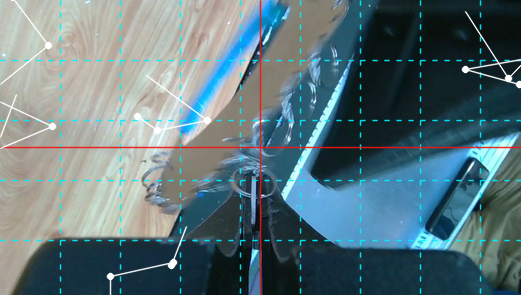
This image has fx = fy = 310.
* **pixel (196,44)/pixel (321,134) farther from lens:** pixel (321,134)
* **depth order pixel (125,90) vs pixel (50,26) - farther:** pixel (125,90)
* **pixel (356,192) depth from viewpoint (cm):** 47.8
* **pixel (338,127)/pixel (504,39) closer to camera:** pixel (504,39)
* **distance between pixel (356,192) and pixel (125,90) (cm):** 35.8
